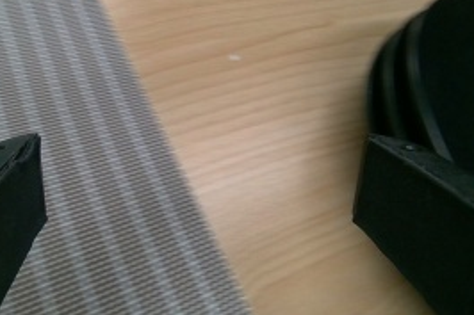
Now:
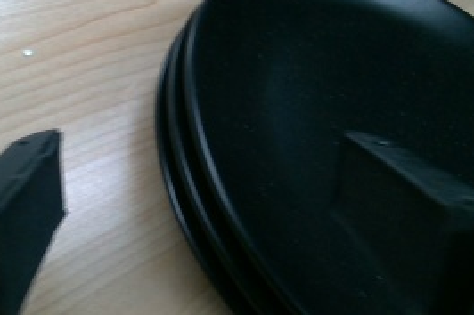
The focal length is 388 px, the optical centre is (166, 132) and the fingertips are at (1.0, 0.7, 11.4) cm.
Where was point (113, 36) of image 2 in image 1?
[300, 50]
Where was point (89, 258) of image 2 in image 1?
[301, 237]
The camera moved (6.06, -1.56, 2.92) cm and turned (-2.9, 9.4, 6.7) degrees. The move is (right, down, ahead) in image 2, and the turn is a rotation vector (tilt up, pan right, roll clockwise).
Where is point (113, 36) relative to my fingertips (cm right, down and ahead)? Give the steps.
Same point in image 1: (300, 50)
Lens distortion: small
Corrected for the turn = (300, 50) rotated by (2.9, -9.4, -6.7) degrees = (222, 22)
Parallax in x = 222 - 113 = 109 px
Pixels from centre = 222 - 166 = 56 px
Depth = (focal length * move right - pixels from centre * move ahead) / parallax = (388 * 6.06 - 56 * 2.92) / 109 = (2351.28 - 163.52) / 109 = 2187.76 / 109 = 20.1 cm
Right of the camera = (x - centre x) * depth / focal length = (113 - 166) * 20.1 / 388 = -2.7 cm
Down from the camera = (y - centre y) * depth / focal length = (36 - 132) * 20.1 / 388 = -5.0 cm
Offset = (right, down, depth) - fingertips = (-2.7, -5.0, 20.1) - (1.0, 0.7, 11.4) = (-3.7, -5.7, 8.7) cm
Would closing now pinch that exact spot? no
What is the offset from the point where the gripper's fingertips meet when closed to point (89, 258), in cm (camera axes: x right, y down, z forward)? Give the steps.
Same point in image 1: (301, 237)
Lens distortion: small
Corrected for the turn = (301, 237) rotated by (2.9, -9.4, -6.7) degrees = (241, 200)
Parallax in x = 241 - 89 = 152 px
Pixels from centre = 241 - 166 = 75 px
Depth = (focal length * move right - pixels from centre * move ahead) / parallax = (388 * 6.06 - 75 * 2.92) / 152 = (2351.28 - 219) / 152 = 2132.28 / 152 = 14.0 cm
Right of the camera = (x - centre x) * depth / focal length = (89 - 166) * 14.0 / 388 = -2.8 cm
Down from the camera = (y - centre y) * depth / focal length = (258 - 132) * 14.0 / 388 = 4.5 cm
Offset = (right, down, depth) - fingertips = (-2.8, 4.5, 14.0) - (1.0, 0.7, 11.4) = (-3.8, 3.8, 2.6) cm
Would closing now pinch that exact spot? no
